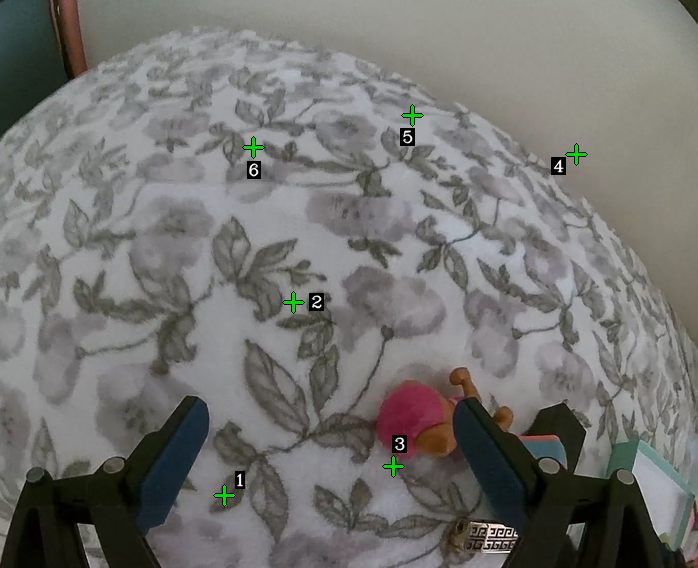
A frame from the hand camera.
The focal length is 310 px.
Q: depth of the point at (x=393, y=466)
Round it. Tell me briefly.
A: It's 15 centimeters away.
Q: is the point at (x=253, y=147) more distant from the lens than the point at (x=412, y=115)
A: no
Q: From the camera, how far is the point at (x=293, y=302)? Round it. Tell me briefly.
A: That's 19 centimeters.
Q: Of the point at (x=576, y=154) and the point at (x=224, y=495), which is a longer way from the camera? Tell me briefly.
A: The more distant is the point at (x=576, y=154).
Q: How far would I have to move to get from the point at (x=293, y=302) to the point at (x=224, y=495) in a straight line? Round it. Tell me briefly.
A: My estimate is 12 centimeters.
